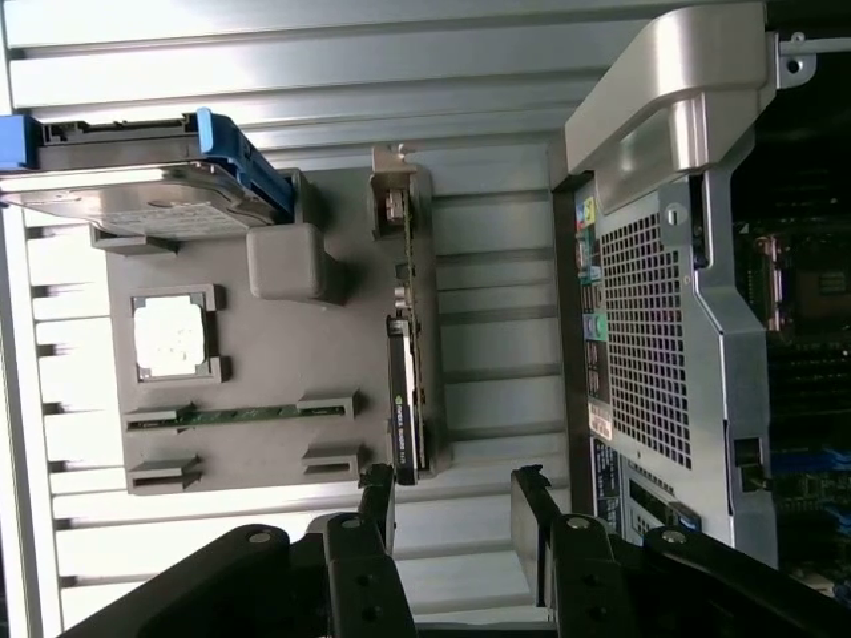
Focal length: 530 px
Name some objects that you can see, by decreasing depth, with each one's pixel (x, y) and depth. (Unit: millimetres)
gray plastic block: [343, 460], 330 mm
gray plastic block: [152, 476], 328 mm
gray plastic block: [164, 414], 328 mm
gray plastic block: [346, 402], 327 mm
gray plastic block: [309, 208], 325 mm
gray plastic block: [120, 245], 313 mm
gray plastic block: [290, 262], 209 mm
silver computer case: [662, 134], 208 mm

